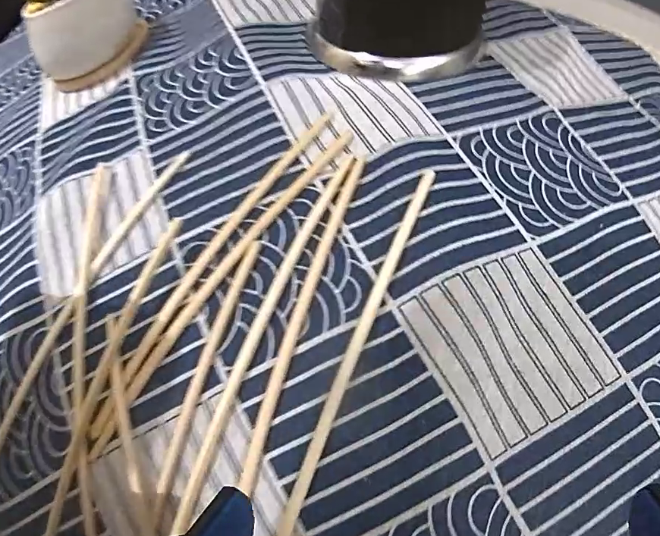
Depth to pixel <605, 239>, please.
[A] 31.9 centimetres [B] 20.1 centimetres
B
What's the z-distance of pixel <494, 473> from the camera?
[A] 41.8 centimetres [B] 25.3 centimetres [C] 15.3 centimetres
C
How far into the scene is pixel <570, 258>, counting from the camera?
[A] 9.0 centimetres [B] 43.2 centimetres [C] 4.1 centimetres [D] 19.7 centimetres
D
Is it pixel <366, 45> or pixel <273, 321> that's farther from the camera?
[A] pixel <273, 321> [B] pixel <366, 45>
B
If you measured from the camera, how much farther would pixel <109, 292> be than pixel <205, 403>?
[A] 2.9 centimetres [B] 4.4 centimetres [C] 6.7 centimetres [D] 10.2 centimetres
A
